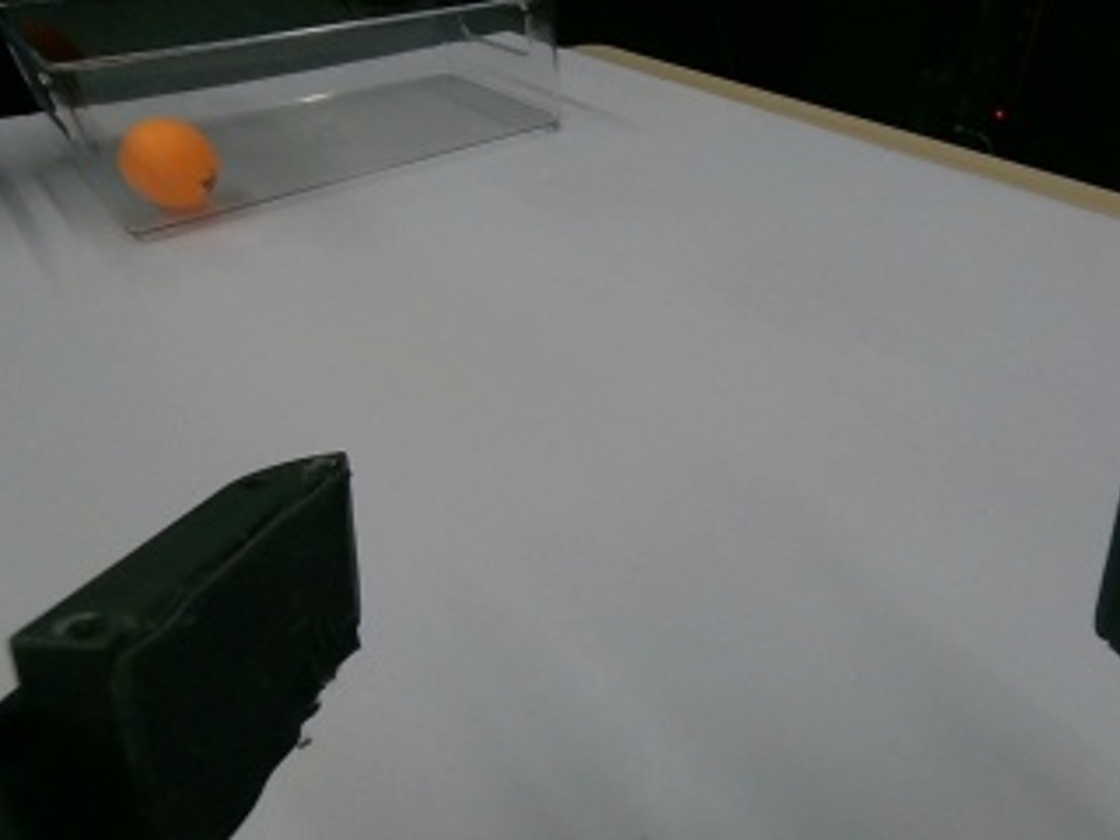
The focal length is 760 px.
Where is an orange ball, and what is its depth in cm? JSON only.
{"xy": [169, 159], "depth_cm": 35.0}
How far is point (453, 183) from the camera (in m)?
0.416
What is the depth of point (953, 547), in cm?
21.4
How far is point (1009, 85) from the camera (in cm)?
154.1
